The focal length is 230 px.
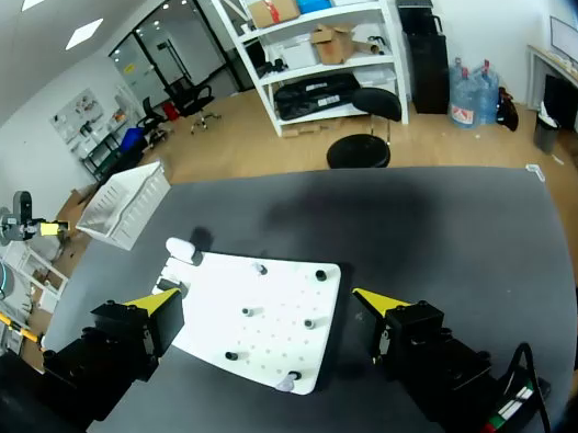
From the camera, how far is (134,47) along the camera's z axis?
2.72m

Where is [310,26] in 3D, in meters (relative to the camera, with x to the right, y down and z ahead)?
(0.216, -1.594, 1.469)

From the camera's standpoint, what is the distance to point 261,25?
1.23m

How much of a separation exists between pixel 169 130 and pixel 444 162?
13.527 feet

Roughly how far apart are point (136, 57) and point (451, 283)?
5055 mm

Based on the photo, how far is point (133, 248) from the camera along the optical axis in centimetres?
46.0

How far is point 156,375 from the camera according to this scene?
0.795 feet

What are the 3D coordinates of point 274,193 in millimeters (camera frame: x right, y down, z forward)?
(-25, -41, 414)

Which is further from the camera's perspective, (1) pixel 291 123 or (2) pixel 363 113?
(1) pixel 291 123

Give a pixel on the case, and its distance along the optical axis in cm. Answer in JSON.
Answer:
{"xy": [180, 249], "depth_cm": 34.3}

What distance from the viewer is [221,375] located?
0.23 metres

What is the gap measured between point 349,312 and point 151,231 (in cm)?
45.7

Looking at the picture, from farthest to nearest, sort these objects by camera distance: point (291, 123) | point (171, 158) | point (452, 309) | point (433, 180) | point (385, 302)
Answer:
point (171, 158), point (291, 123), point (433, 180), point (452, 309), point (385, 302)

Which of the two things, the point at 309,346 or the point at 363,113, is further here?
the point at 363,113

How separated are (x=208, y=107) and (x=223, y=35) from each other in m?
1.37

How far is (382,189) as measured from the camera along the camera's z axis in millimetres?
340

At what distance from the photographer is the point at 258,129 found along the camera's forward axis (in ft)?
7.62

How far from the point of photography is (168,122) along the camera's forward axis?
4.05 metres

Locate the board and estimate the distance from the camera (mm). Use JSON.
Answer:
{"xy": [255, 312], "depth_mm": 270}
